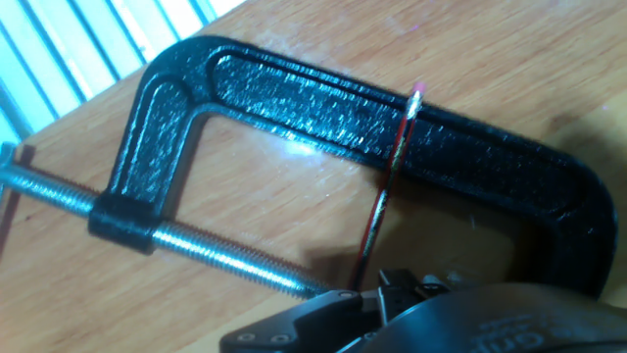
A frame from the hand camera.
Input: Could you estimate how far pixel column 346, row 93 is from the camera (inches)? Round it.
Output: approximately 10 inches
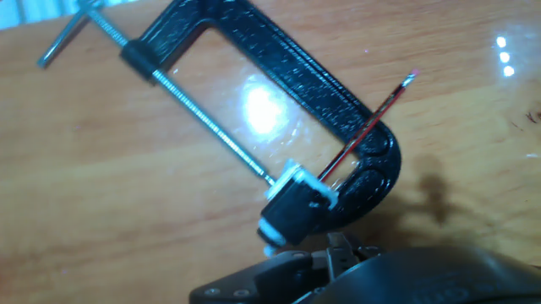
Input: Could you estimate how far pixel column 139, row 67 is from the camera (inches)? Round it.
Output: approximately 15 inches
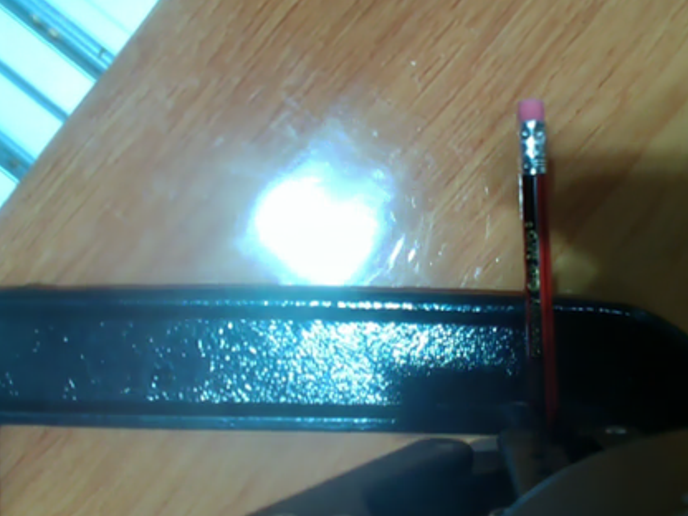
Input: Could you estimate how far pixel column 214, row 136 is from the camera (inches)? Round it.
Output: approximately 10 inches
